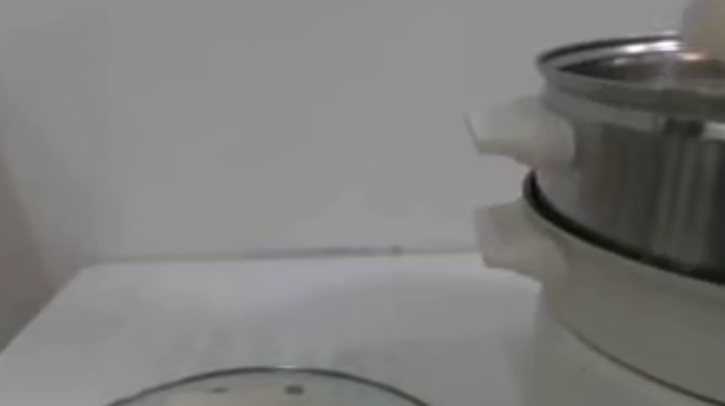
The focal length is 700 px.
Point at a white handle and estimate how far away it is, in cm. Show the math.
Position in the image: (518, 132)
Edge pixels: (470, 132), (573, 132)
Size in pixels = 573 − 470 = 103 px
True size ≈ 4.9 cm
Depth = focal length × true size ÷ size in pixels = 700 × 4.9 ÷ 103 = 33.3 cm
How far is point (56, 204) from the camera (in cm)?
71.5
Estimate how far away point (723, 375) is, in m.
0.289
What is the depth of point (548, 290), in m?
0.371
